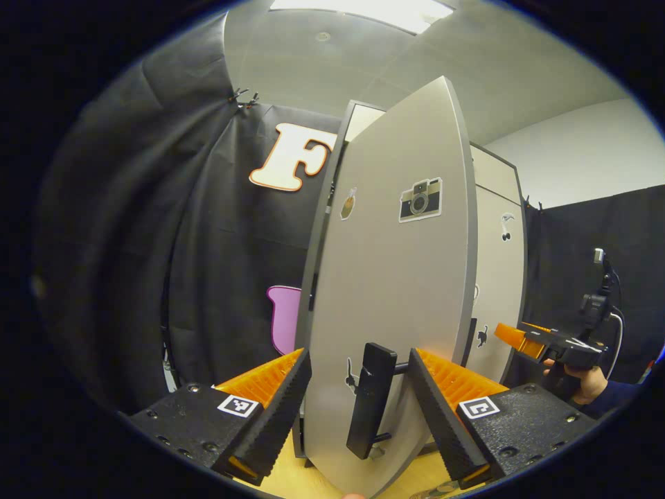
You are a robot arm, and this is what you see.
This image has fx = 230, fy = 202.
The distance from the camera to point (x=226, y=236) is 564 millimeters.
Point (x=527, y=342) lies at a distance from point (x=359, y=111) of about 563 millimeters.
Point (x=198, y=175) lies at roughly 489 millimeters from the camera.
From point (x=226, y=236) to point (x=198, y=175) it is 212 millimeters.
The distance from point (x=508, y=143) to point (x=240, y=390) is 2331 millimeters.
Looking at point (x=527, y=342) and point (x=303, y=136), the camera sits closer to point (x=527, y=342).
